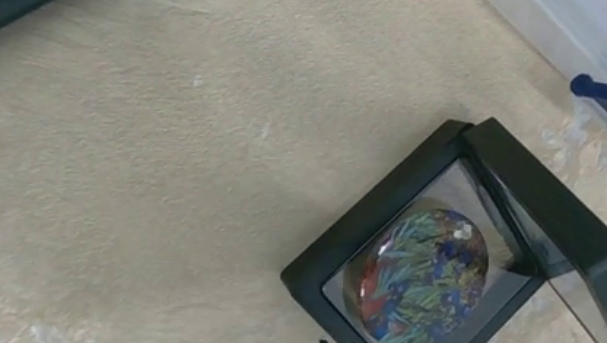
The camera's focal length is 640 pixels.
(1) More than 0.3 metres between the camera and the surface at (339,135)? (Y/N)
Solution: N
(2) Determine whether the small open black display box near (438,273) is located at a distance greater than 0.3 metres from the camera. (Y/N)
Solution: N
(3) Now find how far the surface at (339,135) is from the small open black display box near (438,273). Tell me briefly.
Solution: Around 0.050 metres, point to point.
